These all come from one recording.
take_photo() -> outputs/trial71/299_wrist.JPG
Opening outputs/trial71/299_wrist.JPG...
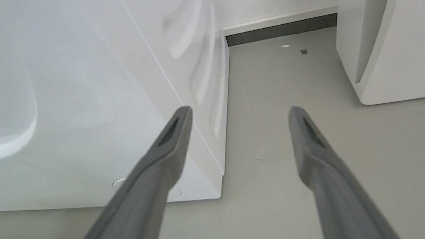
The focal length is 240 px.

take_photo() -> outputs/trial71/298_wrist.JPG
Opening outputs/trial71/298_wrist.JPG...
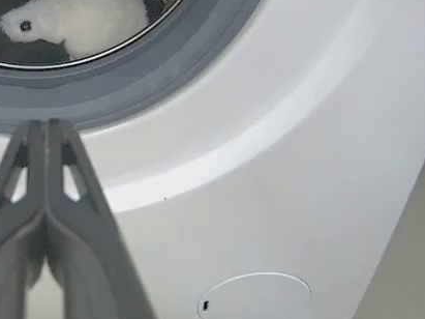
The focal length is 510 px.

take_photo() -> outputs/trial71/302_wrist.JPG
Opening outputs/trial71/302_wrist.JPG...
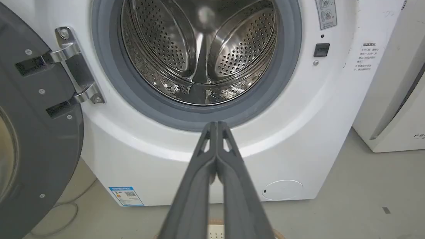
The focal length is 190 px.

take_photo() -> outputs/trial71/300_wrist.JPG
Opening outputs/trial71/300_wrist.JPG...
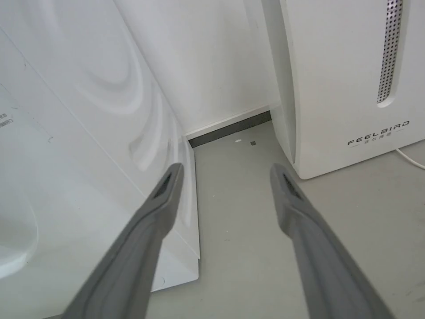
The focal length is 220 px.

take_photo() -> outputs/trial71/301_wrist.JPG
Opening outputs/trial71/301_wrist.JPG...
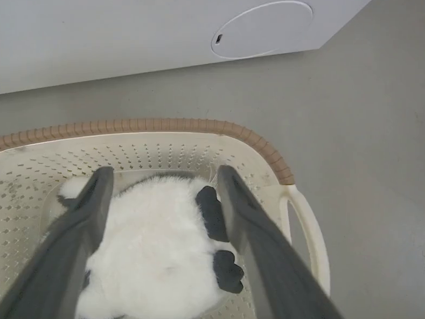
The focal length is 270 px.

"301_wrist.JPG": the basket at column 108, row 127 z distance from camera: 8 in
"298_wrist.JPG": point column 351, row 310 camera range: 24 in
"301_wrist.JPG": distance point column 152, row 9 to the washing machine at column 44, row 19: 4 in
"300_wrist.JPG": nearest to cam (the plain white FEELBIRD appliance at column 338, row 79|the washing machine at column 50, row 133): The washing machine
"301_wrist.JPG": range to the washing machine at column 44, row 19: 8 in
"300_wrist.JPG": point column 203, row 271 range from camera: 20 in
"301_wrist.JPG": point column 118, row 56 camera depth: 12 in
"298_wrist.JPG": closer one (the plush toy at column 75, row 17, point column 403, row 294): The plush toy at column 75, row 17
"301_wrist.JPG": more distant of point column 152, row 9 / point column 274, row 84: Point column 274, row 84
